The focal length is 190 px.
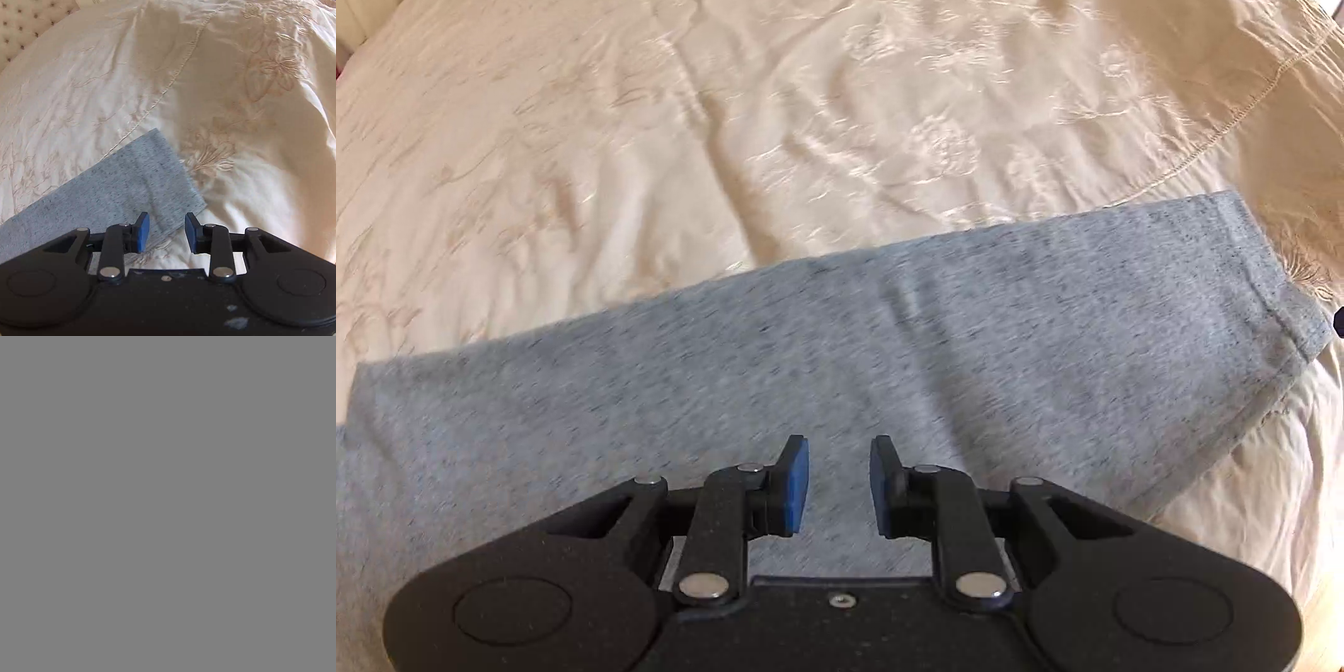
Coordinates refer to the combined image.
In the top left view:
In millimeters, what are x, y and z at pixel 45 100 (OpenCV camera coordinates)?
(-384, -214, 487)

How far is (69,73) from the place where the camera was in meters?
0.514

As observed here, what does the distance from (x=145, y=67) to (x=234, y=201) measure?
1.053ft

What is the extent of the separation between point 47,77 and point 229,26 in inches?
28.36

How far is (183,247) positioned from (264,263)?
0.152m

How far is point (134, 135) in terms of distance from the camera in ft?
0.972

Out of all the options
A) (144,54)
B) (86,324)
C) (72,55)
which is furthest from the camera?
(72,55)

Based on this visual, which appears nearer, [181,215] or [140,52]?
[181,215]

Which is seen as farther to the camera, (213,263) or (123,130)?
(123,130)

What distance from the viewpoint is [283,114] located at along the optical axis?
7.03 inches

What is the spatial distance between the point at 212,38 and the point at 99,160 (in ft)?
0.861

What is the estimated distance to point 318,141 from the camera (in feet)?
0.515

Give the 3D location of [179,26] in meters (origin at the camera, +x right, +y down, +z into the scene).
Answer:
(0.023, -0.265, 0.291)

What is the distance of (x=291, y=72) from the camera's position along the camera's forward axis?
6.16 inches

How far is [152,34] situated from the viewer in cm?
35.8

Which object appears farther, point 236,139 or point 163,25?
point 163,25

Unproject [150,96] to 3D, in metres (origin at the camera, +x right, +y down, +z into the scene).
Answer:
(-0.029, -0.124, 0.321)

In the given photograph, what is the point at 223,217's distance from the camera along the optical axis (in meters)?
0.197

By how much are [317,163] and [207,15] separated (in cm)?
28.1

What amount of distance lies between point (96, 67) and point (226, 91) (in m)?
0.390

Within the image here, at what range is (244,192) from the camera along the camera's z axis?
196 mm

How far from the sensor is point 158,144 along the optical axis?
260 millimetres

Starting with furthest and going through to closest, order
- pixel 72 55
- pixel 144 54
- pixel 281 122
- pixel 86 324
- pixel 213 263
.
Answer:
pixel 72 55 → pixel 144 54 → pixel 281 122 → pixel 213 263 → pixel 86 324
